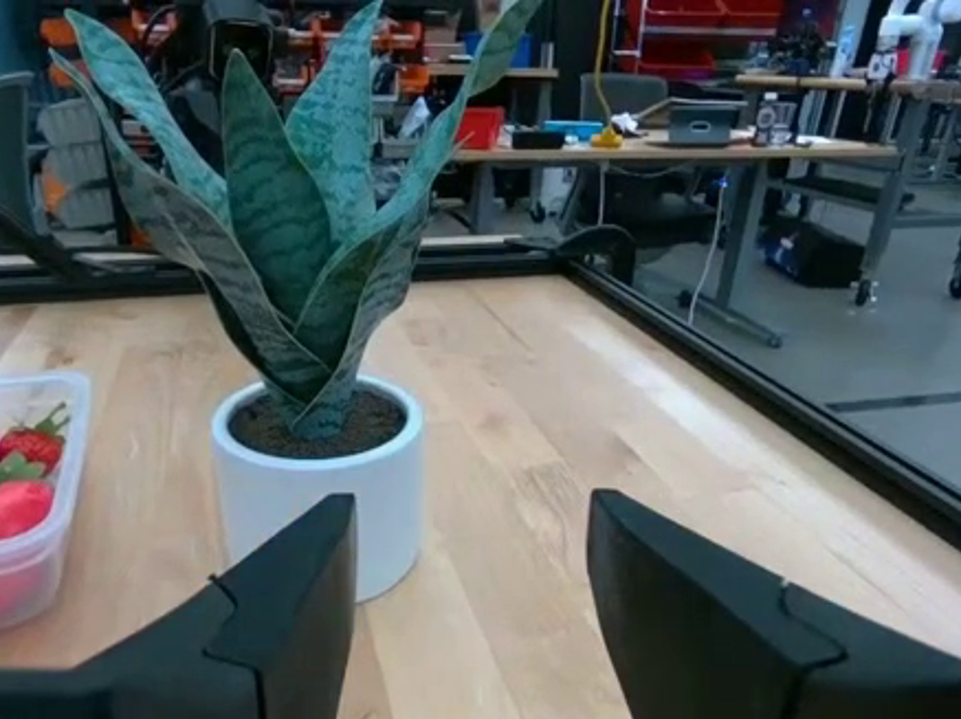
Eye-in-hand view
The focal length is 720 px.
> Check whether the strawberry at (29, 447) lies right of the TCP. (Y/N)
N
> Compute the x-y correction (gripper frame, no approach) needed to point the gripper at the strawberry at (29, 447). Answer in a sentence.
Move 20.1 centimetres to the left and 9.5 centimetres down.
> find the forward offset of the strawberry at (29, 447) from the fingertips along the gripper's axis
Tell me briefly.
Approx. 23.4 centimetres.
